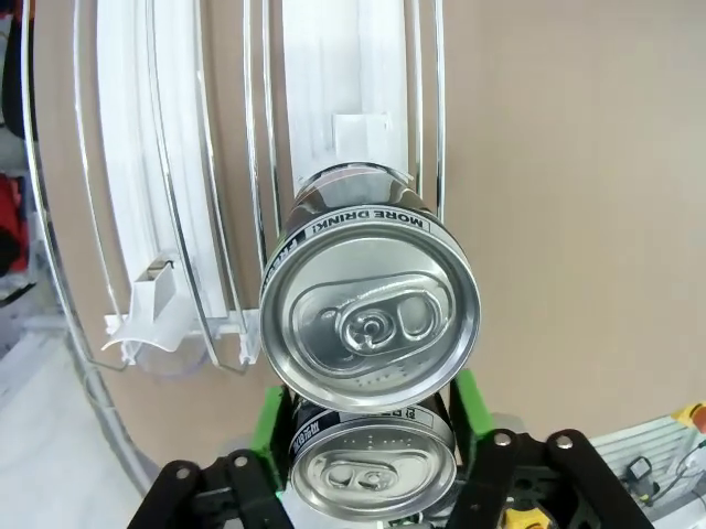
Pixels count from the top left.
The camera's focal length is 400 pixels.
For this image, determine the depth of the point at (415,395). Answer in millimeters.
About 104 mm
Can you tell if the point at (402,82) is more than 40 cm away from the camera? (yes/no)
No
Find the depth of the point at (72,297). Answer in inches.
About 9.9 in
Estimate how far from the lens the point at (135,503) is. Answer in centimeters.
About 153.6 cm
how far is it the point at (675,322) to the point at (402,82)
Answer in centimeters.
About 31.8 cm
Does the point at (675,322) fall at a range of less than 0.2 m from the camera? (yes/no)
No
